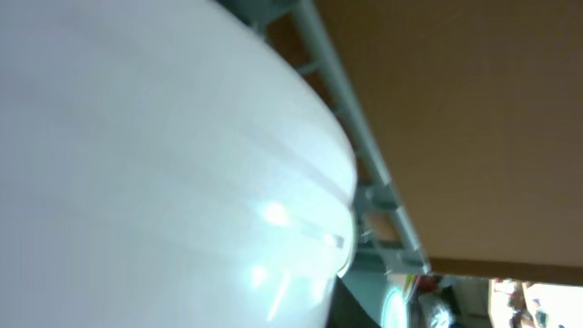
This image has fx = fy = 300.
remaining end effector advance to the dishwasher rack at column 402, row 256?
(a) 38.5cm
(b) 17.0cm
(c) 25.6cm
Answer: b
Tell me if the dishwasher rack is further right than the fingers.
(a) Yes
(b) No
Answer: a
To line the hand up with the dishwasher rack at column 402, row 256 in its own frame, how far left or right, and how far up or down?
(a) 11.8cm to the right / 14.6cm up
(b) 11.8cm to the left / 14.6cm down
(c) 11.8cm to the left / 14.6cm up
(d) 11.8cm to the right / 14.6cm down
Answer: d
